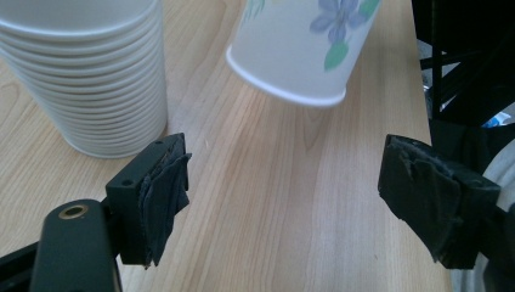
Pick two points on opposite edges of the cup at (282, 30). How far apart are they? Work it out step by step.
Actual size: about 5.6 cm
Edges: (242, 15), (356, 59)
Size in the image = sqrt((356 - 242)^2 + (59 - 15)^2) = 122 px
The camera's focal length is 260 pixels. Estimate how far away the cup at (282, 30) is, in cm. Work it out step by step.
Distance from the camera = focal length * actual size / size in the image = 260 * 5.6 / 122 = 11.9 cm
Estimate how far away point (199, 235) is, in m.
0.169
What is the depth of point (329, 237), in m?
0.190
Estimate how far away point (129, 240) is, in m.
0.065
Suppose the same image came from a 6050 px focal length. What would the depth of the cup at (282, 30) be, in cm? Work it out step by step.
Distance from the camera = focal length * actual size / size in the image = 6050 * 5.6 / 122 = 277.7 cm
